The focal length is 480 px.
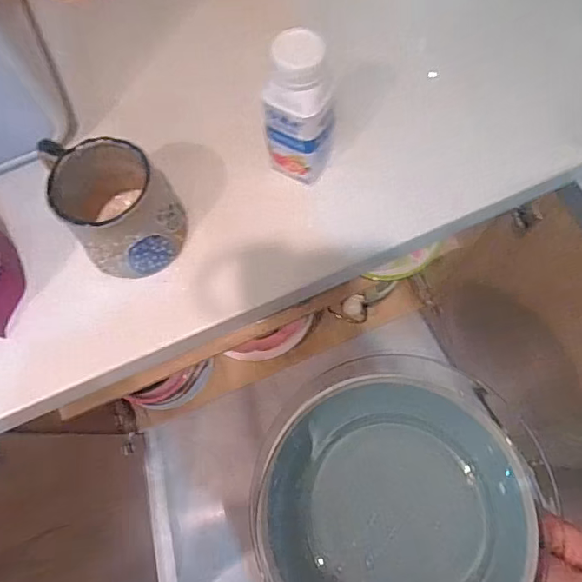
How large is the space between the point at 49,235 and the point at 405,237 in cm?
32.4

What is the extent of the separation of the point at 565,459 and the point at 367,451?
0.607 m

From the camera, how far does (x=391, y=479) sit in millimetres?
379

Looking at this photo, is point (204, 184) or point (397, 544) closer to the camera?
point (397, 544)

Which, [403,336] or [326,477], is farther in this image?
[403,336]

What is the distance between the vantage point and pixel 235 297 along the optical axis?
43.6cm

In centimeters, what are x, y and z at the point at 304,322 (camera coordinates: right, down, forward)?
(2.9, 6.8, 104.4)

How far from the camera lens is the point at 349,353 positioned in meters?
1.246

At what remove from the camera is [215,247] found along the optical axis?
0.447 metres

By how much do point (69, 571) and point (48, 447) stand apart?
0.178 m

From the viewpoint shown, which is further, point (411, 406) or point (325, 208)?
point (325, 208)

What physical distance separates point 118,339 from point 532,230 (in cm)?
51.6

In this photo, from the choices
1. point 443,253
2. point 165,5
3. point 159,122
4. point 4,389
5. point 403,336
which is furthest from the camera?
point 403,336

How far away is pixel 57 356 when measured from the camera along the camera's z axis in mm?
438

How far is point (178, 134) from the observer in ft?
1.583

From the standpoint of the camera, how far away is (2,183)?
0.458 metres

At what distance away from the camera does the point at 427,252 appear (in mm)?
813

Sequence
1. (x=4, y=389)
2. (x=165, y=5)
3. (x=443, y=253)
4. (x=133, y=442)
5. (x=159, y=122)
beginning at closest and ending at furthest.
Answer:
1. (x=4, y=389)
2. (x=159, y=122)
3. (x=165, y=5)
4. (x=443, y=253)
5. (x=133, y=442)

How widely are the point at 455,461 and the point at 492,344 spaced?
578 millimetres

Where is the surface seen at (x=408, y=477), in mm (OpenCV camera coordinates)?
(92, 145, 378)

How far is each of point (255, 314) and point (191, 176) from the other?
0.150m

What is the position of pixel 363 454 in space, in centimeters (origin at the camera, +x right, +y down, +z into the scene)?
(5.8, 13.0, 38.5)

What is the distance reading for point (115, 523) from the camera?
2.843 feet
